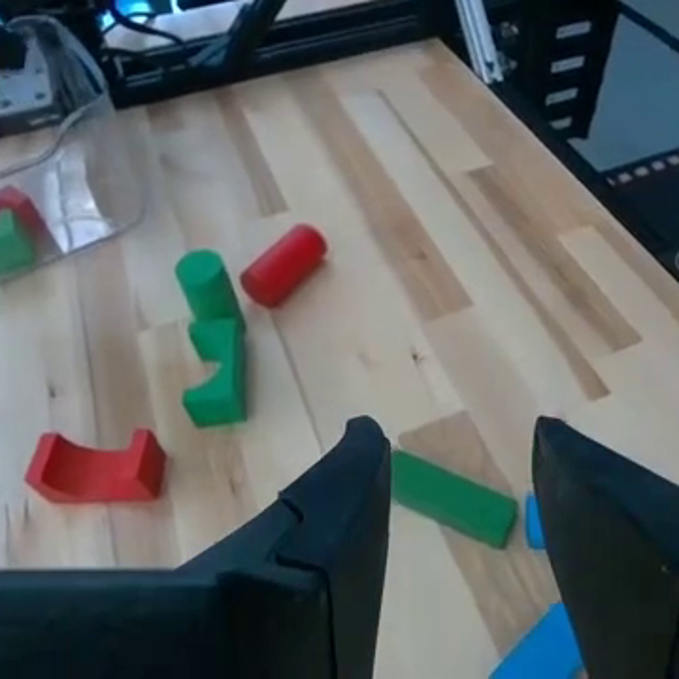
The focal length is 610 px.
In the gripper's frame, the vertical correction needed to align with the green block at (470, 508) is 0.133 meters down.
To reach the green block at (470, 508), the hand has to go right.
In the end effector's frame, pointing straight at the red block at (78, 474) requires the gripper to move down.
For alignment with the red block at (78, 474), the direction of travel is left.
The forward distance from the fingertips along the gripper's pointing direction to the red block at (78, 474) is 0.194 meters.
